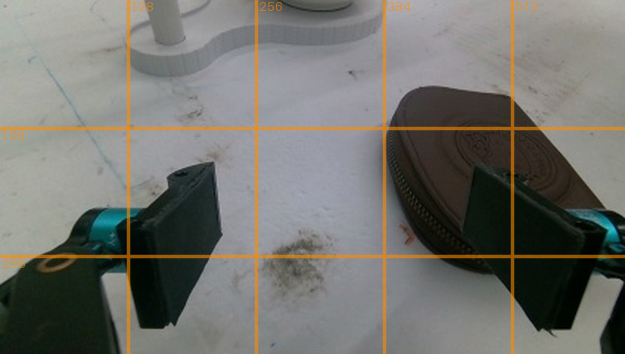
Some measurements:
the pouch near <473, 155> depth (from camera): 15.5 centimeters
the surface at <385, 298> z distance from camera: 13.3 centimeters
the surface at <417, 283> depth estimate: 13.8 centimeters
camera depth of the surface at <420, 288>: 13.7 centimeters
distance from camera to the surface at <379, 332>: 12.4 centimeters
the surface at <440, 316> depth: 13.0 centimeters
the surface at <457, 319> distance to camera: 13.0 centimeters
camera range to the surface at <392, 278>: 13.9 centimeters
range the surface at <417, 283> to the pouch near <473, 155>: 6.8 centimeters
